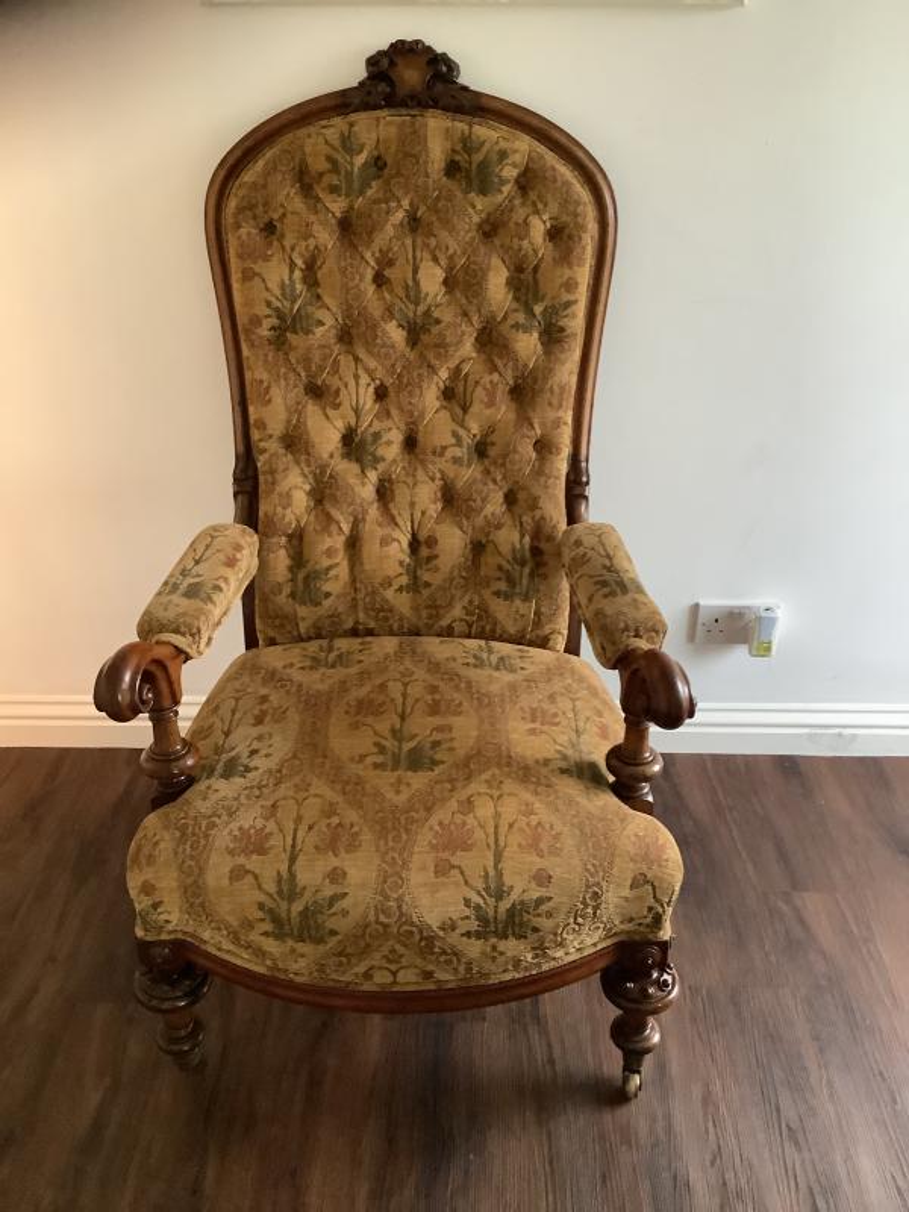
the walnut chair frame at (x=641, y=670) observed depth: 5.4 ft.
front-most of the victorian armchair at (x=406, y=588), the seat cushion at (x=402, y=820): The seat cushion.
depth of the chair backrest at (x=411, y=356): 6.5 ft.
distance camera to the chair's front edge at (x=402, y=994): 5.6 ft.
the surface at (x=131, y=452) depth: 7.6 ft.
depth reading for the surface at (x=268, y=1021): 6.6 ft.
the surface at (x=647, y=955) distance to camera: 5.7 ft.
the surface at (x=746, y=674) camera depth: 8.1 ft.
